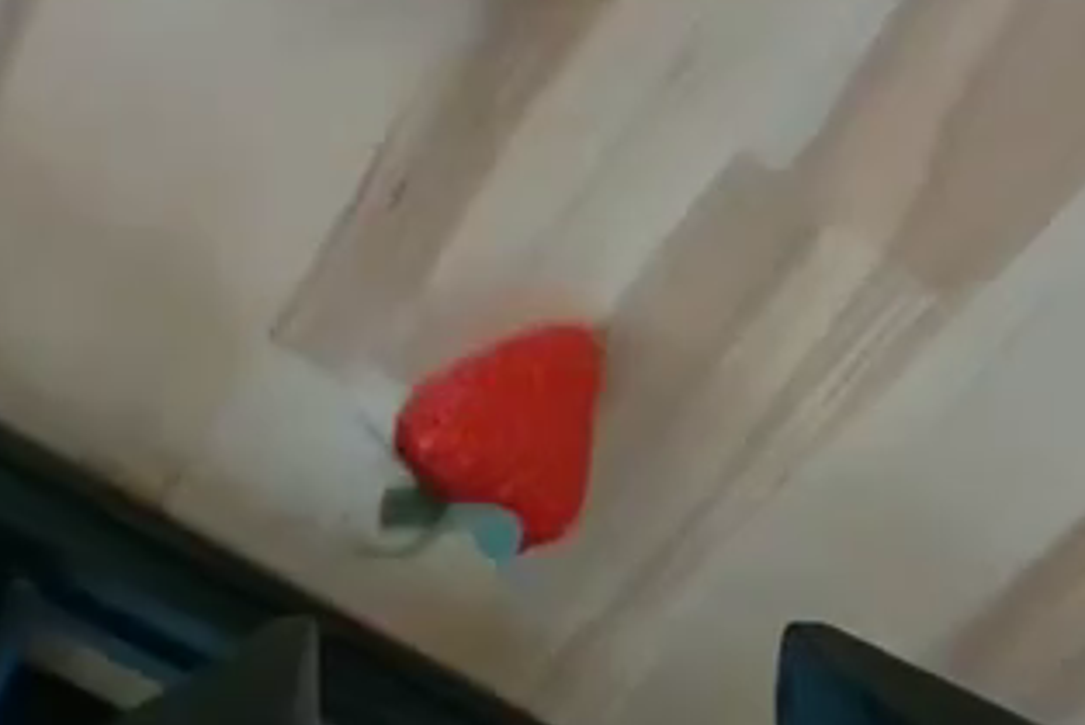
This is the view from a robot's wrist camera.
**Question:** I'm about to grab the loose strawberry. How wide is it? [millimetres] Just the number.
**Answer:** 33

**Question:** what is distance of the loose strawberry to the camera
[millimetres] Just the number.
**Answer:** 184

